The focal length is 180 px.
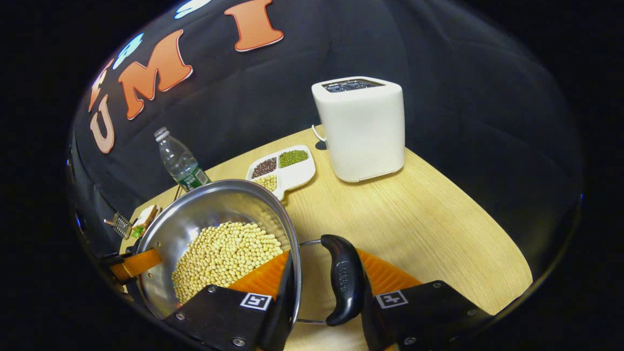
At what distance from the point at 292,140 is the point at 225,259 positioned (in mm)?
401

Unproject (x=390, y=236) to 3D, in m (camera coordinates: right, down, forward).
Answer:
(0.092, 0.082, 0.178)

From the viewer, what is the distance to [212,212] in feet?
0.74

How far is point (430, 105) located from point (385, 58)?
27.9cm

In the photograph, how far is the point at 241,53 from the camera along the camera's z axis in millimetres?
391

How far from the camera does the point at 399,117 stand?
0.20 metres

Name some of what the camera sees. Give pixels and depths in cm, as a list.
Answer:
- white toaster (361, 131): 20.9 cm
- pot (207, 209): 22.4 cm

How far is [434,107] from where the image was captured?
0.49 meters

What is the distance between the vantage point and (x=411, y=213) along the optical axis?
0.19 metres

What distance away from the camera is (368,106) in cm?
18.6

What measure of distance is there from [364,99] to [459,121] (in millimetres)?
537

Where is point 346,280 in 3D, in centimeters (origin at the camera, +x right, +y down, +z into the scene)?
(1.9, 6.9, 8.2)

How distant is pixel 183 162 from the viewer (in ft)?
0.83

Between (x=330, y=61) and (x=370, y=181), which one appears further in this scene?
(x=330, y=61)

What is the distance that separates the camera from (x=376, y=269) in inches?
3.65

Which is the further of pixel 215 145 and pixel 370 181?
pixel 215 145

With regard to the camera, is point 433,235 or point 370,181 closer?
point 433,235

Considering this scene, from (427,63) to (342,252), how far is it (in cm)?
71.9
